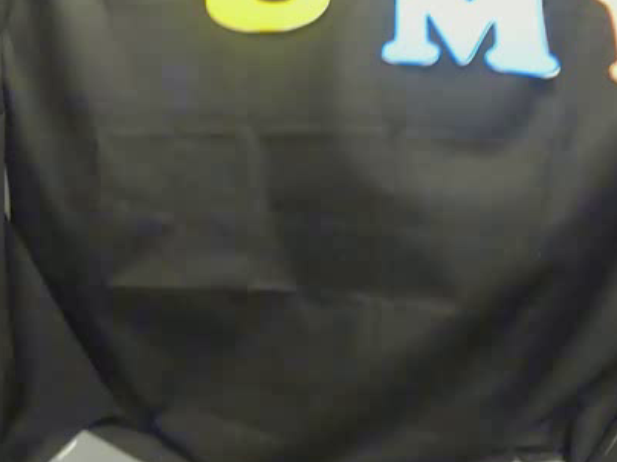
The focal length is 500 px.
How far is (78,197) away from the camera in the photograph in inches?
37.44

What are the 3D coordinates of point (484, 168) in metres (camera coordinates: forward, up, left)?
(0.878, 0.144, -0.328)

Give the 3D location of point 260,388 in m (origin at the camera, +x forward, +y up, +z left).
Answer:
(0.976, -0.373, 0.099)

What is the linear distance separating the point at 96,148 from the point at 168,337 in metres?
0.48

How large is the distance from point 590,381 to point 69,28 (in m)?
1.50

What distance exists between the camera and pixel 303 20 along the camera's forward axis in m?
0.90

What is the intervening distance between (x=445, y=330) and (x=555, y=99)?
0.57 m

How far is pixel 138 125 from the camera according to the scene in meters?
0.93

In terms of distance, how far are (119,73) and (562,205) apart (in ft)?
3.04

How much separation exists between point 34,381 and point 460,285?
3.150ft

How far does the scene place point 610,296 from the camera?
0.92 meters

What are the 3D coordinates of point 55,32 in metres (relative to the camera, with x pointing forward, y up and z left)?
(0.918, 0.541, 0.534)

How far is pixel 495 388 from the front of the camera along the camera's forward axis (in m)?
0.99

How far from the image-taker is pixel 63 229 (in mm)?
956

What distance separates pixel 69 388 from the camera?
39.48 inches

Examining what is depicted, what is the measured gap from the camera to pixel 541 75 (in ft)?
2.82

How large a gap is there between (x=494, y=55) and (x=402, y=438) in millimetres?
959

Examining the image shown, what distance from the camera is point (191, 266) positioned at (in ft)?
3.08
